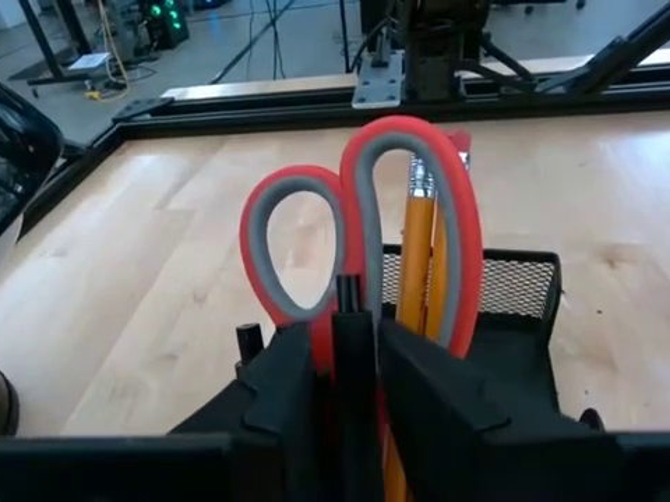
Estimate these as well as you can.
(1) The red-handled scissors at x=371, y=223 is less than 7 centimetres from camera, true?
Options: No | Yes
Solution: No
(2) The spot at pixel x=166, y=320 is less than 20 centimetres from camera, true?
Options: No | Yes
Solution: No
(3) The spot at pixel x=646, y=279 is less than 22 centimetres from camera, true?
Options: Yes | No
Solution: No
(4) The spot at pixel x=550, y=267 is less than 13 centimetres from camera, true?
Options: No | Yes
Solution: No
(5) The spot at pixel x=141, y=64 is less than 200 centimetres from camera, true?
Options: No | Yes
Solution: No
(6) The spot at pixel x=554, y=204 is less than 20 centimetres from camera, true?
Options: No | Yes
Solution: No
